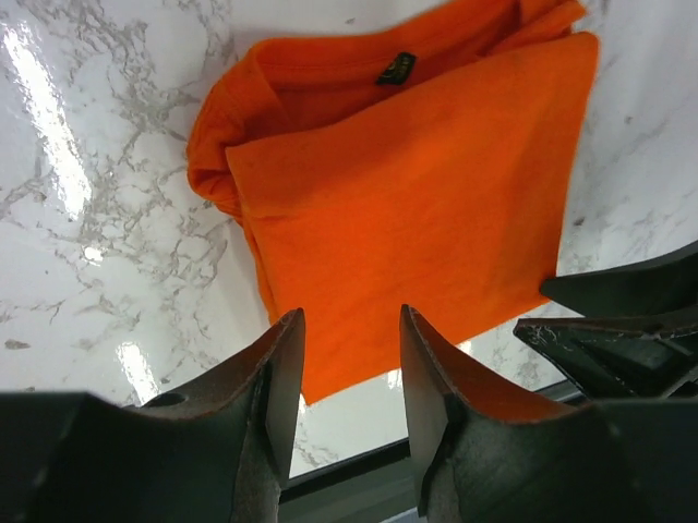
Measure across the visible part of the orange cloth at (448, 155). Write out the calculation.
Actual span: about 20.2 cm
Edges: (246, 239), (587, 98)
Span in pixels = sqrt((587 - 246)^2 + (239 - 98)^2) = 369 px
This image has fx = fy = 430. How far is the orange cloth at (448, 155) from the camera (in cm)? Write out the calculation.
Depth = focal length * actual span / span in pixels = 430 * 20.2 / 369 = 23.5 cm
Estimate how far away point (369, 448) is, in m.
0.419
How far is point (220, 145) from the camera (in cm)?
18.7
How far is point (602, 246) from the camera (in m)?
0.390
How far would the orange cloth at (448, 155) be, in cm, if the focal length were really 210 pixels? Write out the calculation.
Depth = focal length * actual span / span in pixels = 210 * 20.2 / 369 = 11.5 cm
